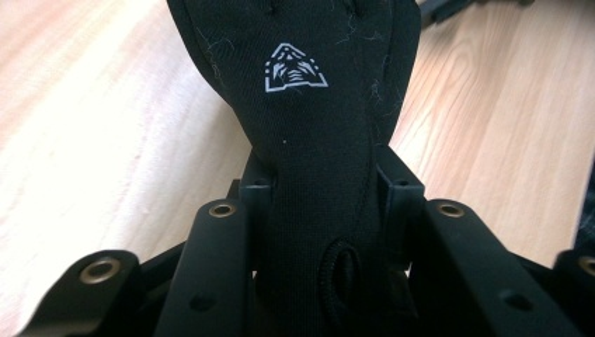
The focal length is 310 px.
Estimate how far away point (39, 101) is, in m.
0.154
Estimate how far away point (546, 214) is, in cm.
19.8
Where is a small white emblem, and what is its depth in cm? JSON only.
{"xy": [292, 70], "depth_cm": 9.0}
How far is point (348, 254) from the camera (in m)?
0.080
